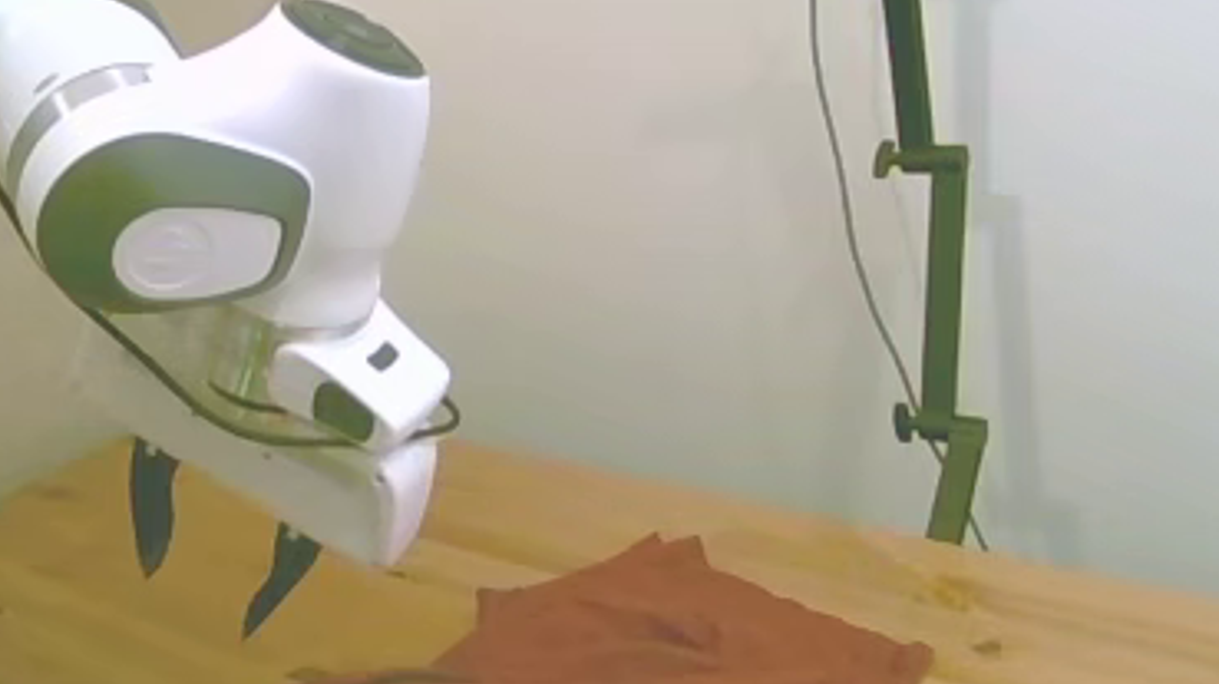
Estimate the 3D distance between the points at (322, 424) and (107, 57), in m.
0.196
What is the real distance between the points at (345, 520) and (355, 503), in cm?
1.2
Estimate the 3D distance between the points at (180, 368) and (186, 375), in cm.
0.5
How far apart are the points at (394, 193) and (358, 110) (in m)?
0.048
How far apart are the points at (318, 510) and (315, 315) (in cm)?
11.5
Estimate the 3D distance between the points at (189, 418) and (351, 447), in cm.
9.9
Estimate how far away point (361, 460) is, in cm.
62.3
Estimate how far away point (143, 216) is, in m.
0.505
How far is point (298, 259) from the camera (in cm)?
57.0
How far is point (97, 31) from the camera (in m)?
0.563
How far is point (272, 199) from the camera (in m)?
0.528
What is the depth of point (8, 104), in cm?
55.5
